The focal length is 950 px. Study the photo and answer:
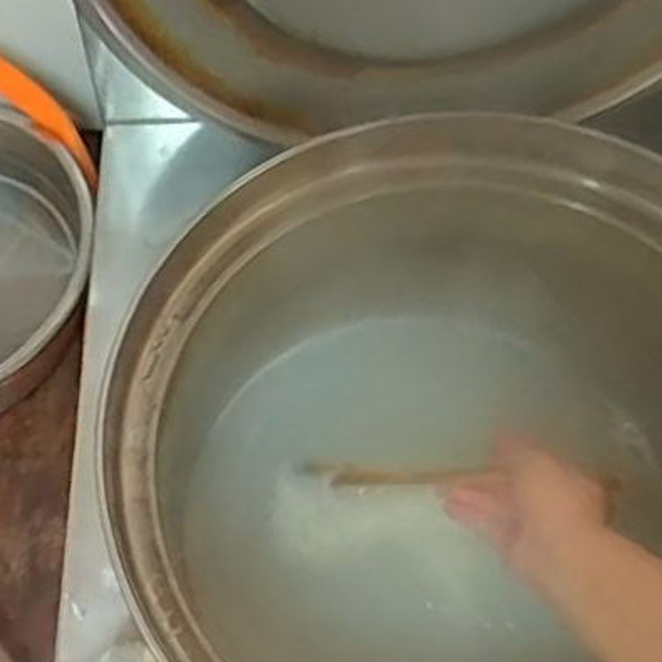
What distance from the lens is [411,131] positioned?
0.71 metres

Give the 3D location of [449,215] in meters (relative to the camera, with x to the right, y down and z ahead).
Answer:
(0.088, -0.088, 0.750)

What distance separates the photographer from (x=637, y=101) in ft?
2.41

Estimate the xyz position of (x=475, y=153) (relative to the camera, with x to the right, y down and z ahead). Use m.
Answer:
(0.099, -0.126, 0.698)

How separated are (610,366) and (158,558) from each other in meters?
0.43

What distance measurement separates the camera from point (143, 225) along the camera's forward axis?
679mm

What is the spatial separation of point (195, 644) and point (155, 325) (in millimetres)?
205

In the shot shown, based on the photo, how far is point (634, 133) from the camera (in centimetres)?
76.4

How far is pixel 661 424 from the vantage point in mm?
813

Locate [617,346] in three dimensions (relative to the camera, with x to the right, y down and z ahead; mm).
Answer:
(225, 13, 797)

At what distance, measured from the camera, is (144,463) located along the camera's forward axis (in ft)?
1.91

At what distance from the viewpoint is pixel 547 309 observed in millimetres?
800

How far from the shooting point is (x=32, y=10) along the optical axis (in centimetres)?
74.8

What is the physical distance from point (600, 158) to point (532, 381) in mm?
246

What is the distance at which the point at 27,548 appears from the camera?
70.7cm
